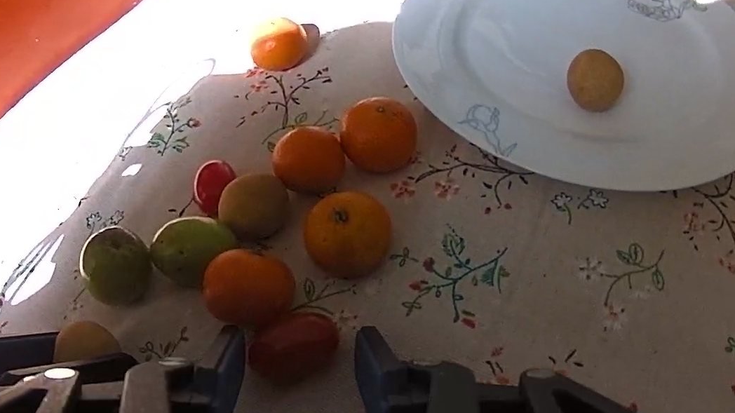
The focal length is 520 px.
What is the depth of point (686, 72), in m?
0.20
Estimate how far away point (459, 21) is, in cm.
25.4
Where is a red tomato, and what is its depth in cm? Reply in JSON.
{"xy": [217, 173], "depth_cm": 22.4}
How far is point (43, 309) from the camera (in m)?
0.22
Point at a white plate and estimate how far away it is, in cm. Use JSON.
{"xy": [489, 34], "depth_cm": 24.6}
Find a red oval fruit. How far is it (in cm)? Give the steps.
Position in the image: (298, 344)
Edge pixels: (280, 318), (307, 376)
Size in pixels = sqrt((307 - 280)^2 + (376 - 318)^2) = 64 px
Real size: about 2.1 cm
Depth = focal length * real size / size in pixels = 520 * 2.1 / 64 = 17.1 cm
